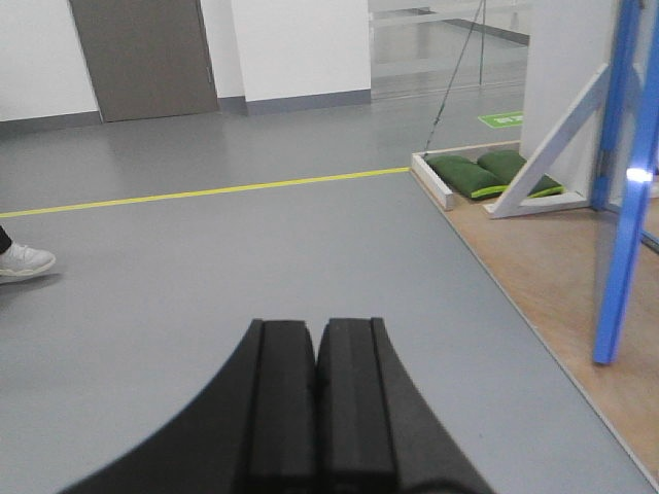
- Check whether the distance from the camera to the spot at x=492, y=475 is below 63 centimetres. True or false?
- False.
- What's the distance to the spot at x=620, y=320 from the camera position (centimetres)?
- Roughly 116.8 centimetres.
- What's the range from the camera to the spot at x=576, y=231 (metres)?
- Roughly 1.833 metres.
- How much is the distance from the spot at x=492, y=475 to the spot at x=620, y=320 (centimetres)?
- Roughly 46.8 centimetres.
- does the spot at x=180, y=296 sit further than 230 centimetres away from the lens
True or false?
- False.
